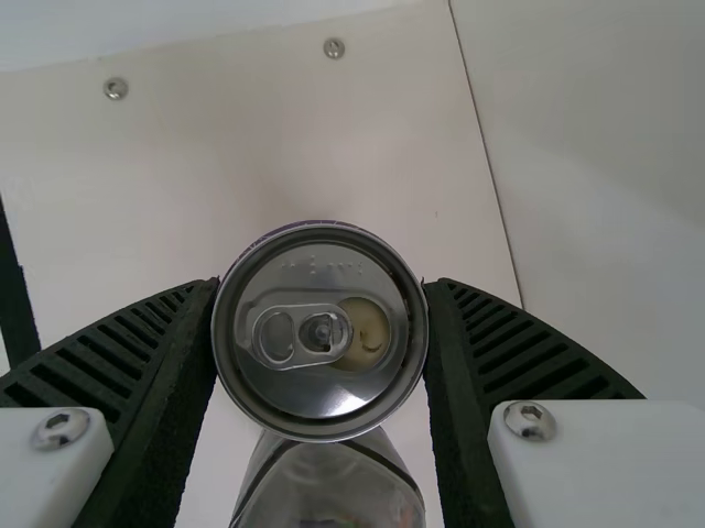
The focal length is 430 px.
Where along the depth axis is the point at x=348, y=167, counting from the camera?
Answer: 27.9 centimeters.
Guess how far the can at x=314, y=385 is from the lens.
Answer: 10.6 centimeters.
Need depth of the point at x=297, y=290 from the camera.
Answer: 10.9 centimeters.
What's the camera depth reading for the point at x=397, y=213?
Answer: 28.2 centimeters.
